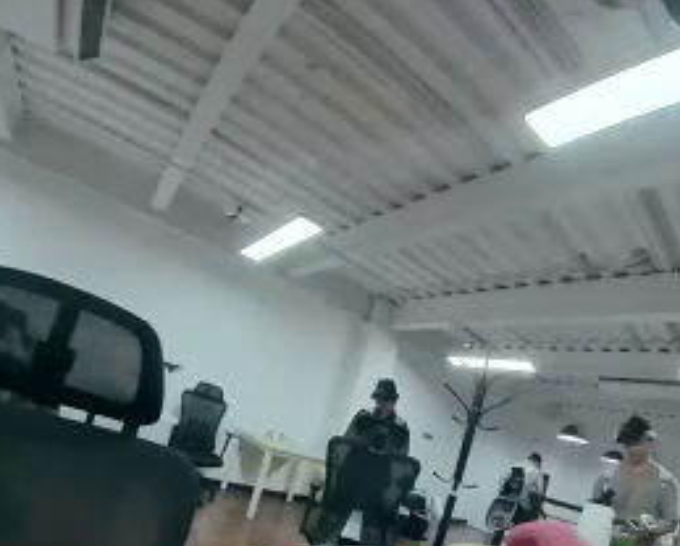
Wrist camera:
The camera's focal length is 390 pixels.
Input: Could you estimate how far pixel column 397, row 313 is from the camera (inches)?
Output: Estimated at 203.1 inches.
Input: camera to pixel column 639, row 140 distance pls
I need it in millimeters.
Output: 1694 millimeters, roughly.
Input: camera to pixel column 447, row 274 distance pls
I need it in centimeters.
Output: Approximately 411.2 centimeters.
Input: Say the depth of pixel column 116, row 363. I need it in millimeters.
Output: About 528 millimeters from the camera.
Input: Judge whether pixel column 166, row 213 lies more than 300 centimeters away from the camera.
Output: yes
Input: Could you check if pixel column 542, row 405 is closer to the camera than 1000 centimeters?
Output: yes
